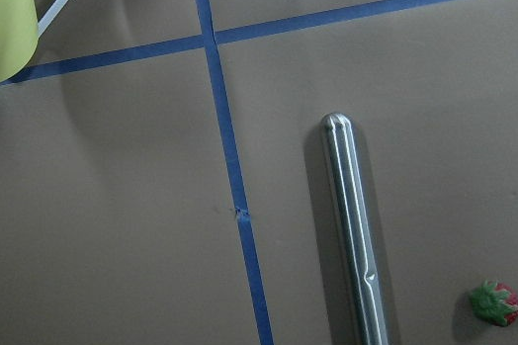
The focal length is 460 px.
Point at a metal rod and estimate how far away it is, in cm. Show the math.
Position in the image: (340, 152)
Edges: (343, 234), (370, 229)
Apparent span = √((370 − 343)² + (234 − 229)²) = 27 px
True span ≈ 1.9 cm
Depth = focal length × true span ÷ apparent span = 460 × 1.9 ÷ 27 = 32.4 cm
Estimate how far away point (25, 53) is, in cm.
25.9
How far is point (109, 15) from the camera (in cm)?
34.3
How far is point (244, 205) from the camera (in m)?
0.345
